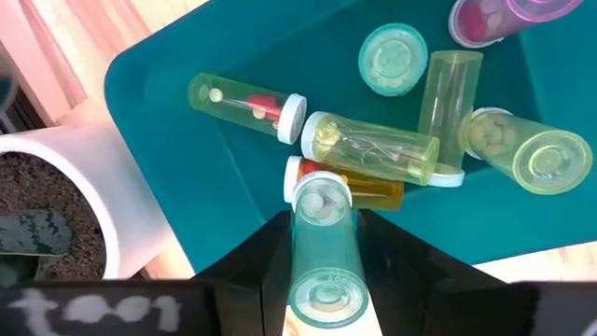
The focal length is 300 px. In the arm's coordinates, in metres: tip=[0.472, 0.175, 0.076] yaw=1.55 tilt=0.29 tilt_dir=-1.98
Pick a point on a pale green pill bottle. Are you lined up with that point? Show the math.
Pale green pill bottle: at (322, 247)
Going straight down, the gripper lands at: (329, 223)
Error right in the picture ≈ 0.002 m
Error up in the picture ≈ 0.002 m
Picture right, in the arm's axes = (cos(yaw), sin(yaw)) = (cos(1.55), sin(1.55)) = (0.021, 1.000)
Picture up, in the arm's axes = (-sin(yaw), cos(yaw)) = (-1.000, 0.021)
Move = error right × picture right + error up × picture up = 0.002 × (0.021, 1.000) + 0.002 × (-1.000, 0.021) = (-0.002, 0.002) m
Goal = tip + move = (0.472, 0.175) + (-0.002, 0.002) = (0.470, 0.177) m
Length of the move = √((-0.002)² + 0.002²) = 0.003 m
Lined up (within 0.02 m)? 0.003 < 0.02, so yes
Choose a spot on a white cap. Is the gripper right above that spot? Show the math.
White cap: at (291, 118)
Going straight down, the gripper lands at: (329, 223)
Error right in the picture ≈ -0.028 m
Error up in the picture ≈ 0.033 m
Picture right, in the arm's axes = (cos(yaw), sin(yaw)) = (cos(1.55), sin(1.55)) = (0.021, 1.000)
Picture up, in the arm's axes = (-sin(yaw), cos(yaw)) = (-1.000, 0.021)
Move = error right × picture right + error up × picture up = -0.028 × (0.021, 1.000) + 0.033 × (-1.000, 0.021) = (-0.034, -0.027) m
Goal = tip + move = (0.472, 0.175) + (-0.034, -0.027) = (0.438, 0.148) m
Length of the move = √((-0.034)² + (-0.027)²) = 0.043 m
Lined up (within 0.02 m)? 0.043 ≥ 0.02, so no
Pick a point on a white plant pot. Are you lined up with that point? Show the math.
White plant pot: at (56, 200)
Going straight down, the gripper lands at: (329, 223)
Error right in the picture ≈ -0.135 m
Error up in the picture ≈ -0.004 m
Picture right, in the arm's axes = (cos(yaw), sin(yaw)) = (cos(1.55), sin(1.55)) = (0.021, 1.000)
Picture up, in the arm's axes = (-sin(yaw), cos(yaw)) = (-1.000, 0.021)
Move = error right × picture right + error up × picture up = -0.135 × (0.021, 1.000) + (-0.004) × (-1.000, 0.021) = (0.001, -0.135) m
Goal = tip + move = (0.472, 0.175) + (0.001, -0.135) = (0.473, 0.040) m
Length of the move = √(0.001² + (-0.135)²) = 0.135 m
Lined up (within 0.02 m)? 0.135 ≥ 0.02, so no
